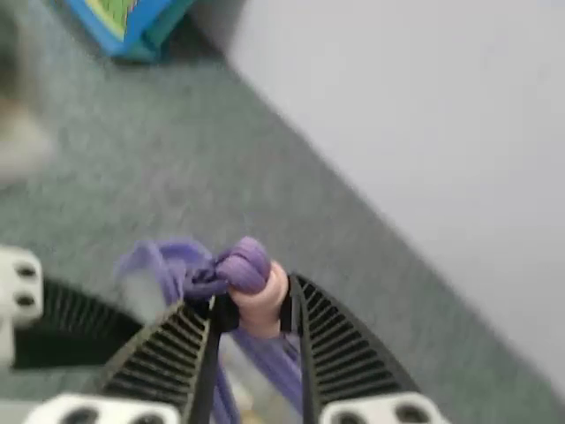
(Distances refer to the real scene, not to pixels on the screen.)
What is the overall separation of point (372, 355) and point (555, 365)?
490 mm

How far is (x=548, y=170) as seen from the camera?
0.39 meters

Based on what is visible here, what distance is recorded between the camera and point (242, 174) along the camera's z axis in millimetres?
484

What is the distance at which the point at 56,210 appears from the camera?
1.286ft

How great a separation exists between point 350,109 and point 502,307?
0.992ft

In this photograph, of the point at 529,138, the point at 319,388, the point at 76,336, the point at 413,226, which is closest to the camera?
the point at 319,388

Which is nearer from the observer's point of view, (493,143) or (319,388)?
(319,388)

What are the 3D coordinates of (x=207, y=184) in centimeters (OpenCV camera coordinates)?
(-8.2, -2.9, 46.1)

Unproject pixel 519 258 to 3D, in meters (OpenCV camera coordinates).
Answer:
(0.267, 0.055, 0.444)

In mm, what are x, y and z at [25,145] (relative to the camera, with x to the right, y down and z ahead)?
(-265, -67, 420)

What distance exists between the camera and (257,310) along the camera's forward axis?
0.391 feet

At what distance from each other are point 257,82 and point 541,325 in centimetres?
48.0

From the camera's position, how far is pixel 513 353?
17.92 inches

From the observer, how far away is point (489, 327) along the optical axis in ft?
1.53

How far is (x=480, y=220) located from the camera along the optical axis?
0.46 m

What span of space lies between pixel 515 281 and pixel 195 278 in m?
0.45

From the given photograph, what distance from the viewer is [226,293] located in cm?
12.2

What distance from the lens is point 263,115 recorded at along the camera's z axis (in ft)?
1.82

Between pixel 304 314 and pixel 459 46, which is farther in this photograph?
pixel 459 46

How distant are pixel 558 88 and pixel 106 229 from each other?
0.44 metres

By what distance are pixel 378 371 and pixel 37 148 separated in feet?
1.46

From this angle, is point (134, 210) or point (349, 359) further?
point (134, 210)

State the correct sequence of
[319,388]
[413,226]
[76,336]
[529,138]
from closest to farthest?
1. [319,388]
2. [76,336]
3. [529,138]
4. [413,226]
